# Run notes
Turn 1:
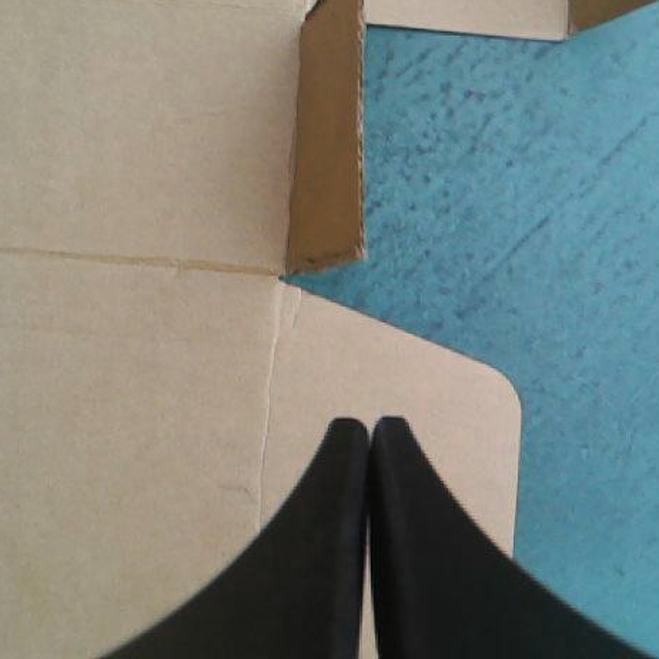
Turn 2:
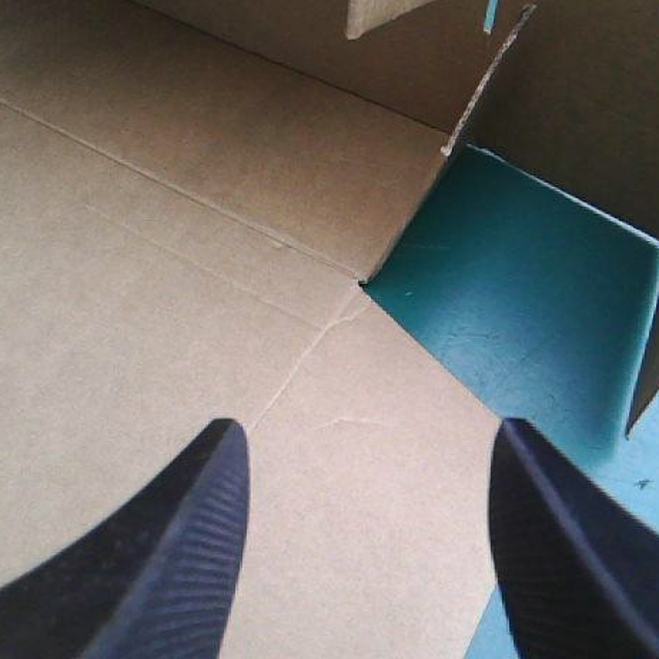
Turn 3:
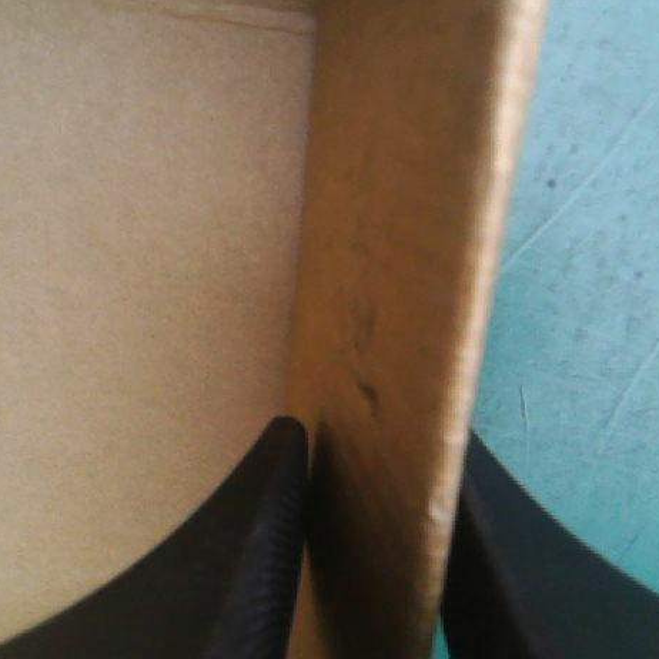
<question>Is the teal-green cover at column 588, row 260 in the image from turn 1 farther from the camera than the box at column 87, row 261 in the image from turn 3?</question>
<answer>Yes.</answer>
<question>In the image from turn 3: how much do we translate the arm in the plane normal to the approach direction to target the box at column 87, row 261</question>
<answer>Left by 6.7 cm; up by 1.8 cm.</answer>
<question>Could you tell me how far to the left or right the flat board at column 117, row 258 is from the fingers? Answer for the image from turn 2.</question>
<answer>Left by 10.4 cm.</answer>
